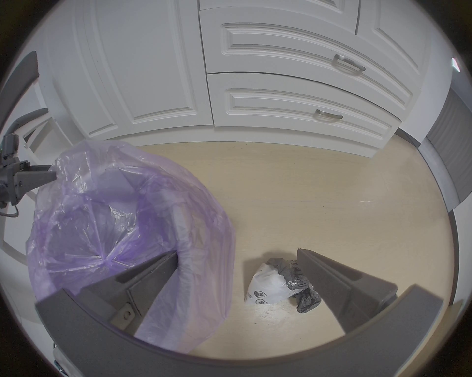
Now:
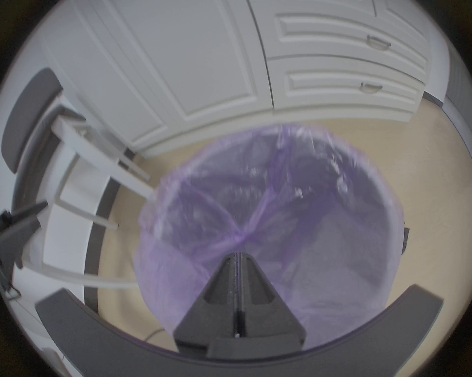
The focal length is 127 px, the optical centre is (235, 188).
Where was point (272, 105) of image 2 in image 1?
[213, 122]
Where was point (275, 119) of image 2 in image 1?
[217, 137]
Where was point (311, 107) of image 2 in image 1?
[255, 129]
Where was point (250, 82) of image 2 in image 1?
[191, 96]
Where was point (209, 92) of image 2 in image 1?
[152, 101]
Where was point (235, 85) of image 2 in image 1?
[176, 97]
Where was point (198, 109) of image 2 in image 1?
[143, 115]
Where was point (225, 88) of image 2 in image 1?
[167, 100]
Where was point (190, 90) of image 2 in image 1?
[137, 97]
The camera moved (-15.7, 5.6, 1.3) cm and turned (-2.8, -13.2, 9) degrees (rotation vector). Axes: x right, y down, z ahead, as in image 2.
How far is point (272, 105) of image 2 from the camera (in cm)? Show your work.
Match in image 1: (213, 122)
Lens distortion: too large to triangulate
Depth ≈ 41.3 cm
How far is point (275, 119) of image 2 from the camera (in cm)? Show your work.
Match in image 1: (217, 137)
Lens distortion: too large to triangulate
Depth ≈ 47.2 cm
